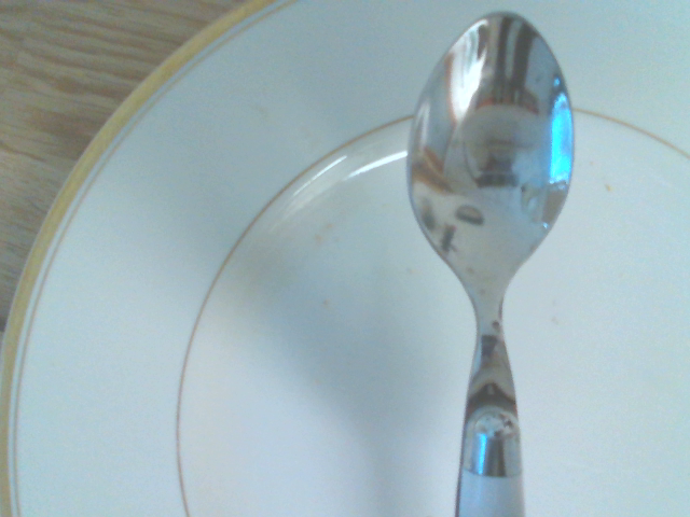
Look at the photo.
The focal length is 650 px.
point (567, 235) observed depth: 16 centimeters
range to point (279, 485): 16 centimeters
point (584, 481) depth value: 16 centimeters
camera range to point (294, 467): 16 centimeters
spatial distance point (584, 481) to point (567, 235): 6 centimeters
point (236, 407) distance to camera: 16 centimeters
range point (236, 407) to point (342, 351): 3 centimeters
